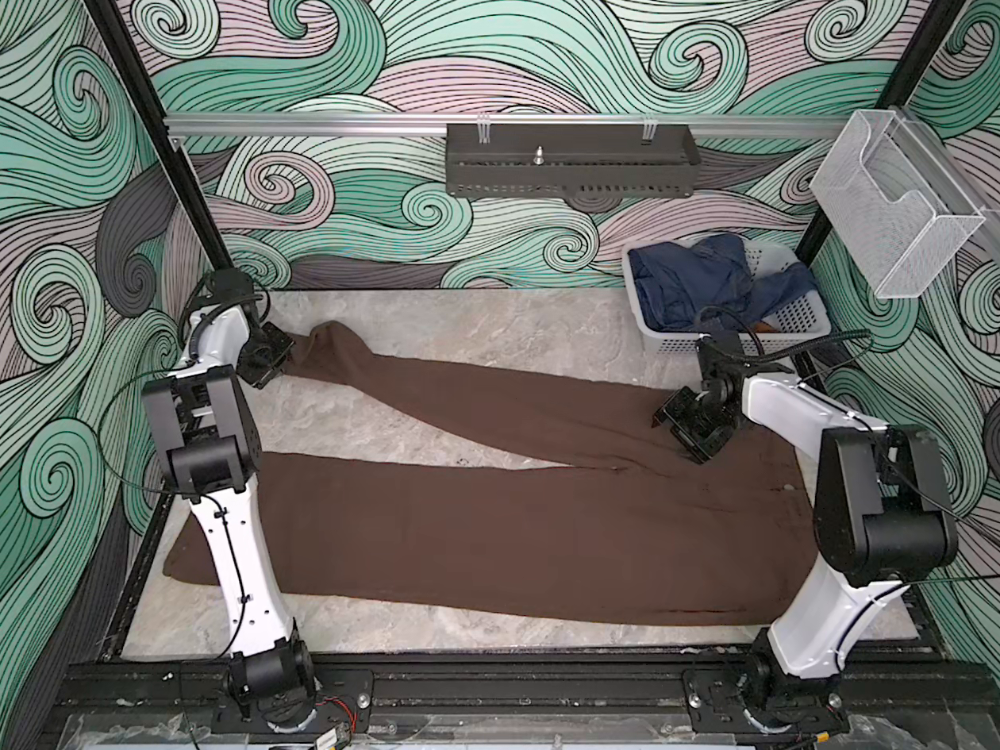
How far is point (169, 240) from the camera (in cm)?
104.6
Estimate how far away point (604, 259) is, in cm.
123.3
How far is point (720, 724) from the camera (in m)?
0.729
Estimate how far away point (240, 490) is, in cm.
62.9
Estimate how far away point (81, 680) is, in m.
0.775
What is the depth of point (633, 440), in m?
0.999
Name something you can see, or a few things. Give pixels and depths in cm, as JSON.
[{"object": "blue denim trousers", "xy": [705, 283], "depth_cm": 114.8}, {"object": "black base rail", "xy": [777, 686], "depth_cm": 64.9}]
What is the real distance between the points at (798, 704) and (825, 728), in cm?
8.4
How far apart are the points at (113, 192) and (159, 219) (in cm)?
12.6
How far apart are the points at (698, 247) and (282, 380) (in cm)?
87.2
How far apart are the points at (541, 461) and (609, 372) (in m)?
0.244
